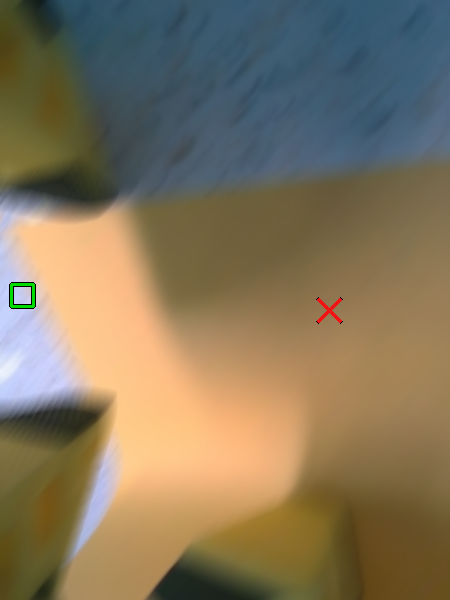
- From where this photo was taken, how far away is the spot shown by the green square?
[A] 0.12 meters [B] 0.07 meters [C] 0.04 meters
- [A]
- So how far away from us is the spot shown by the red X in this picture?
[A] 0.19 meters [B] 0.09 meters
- [B]
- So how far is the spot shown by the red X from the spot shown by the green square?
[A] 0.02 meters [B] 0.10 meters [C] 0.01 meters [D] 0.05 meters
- [B]
